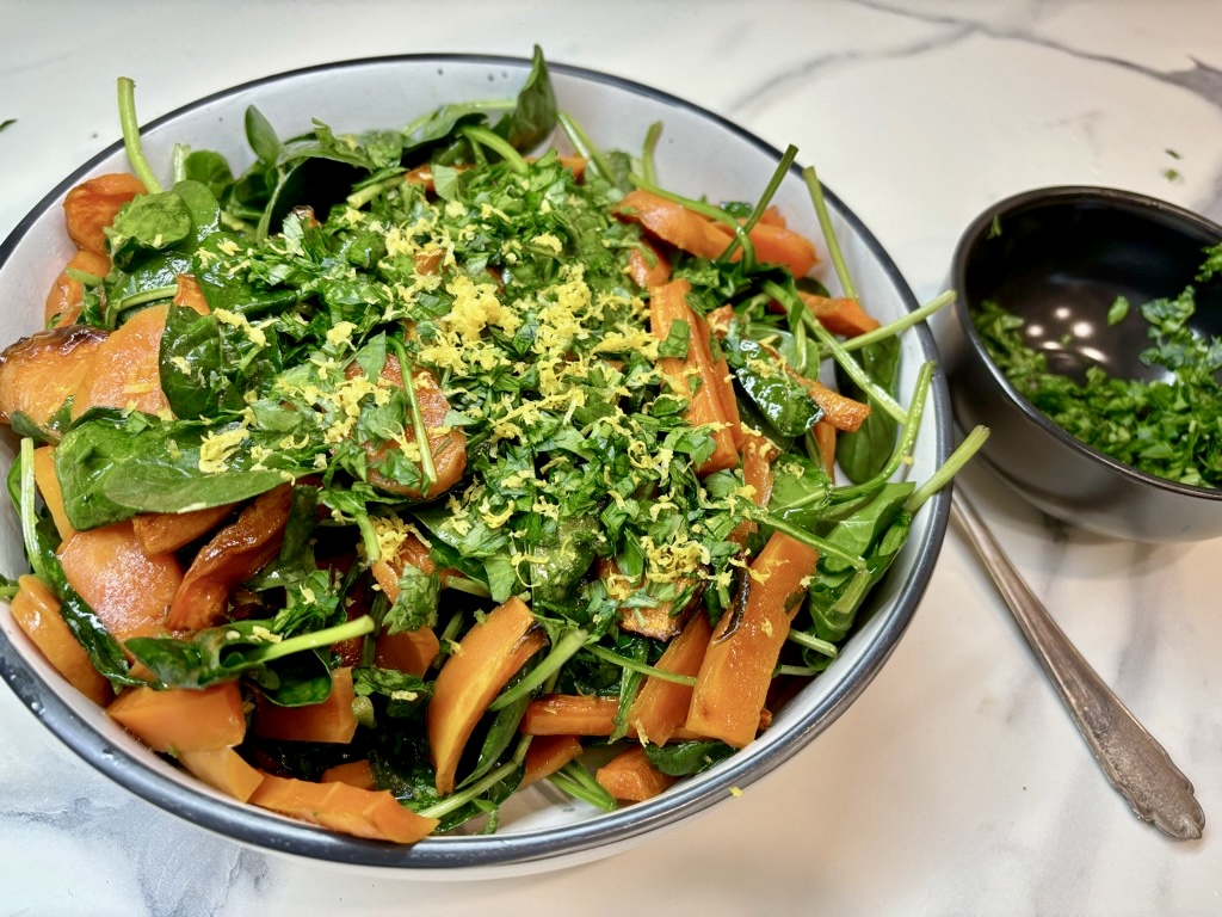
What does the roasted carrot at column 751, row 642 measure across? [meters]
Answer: Best guess: 0.018 m.
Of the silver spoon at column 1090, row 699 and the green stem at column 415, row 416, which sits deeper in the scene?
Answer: I think the silver spoon.
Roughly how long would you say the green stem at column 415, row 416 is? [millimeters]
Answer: Approximately 41 mm.
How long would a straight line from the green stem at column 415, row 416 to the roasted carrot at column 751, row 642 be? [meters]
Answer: 0.108 m or so.
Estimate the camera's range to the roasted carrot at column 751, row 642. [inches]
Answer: Roughly 12.6 in from the viewpoint.
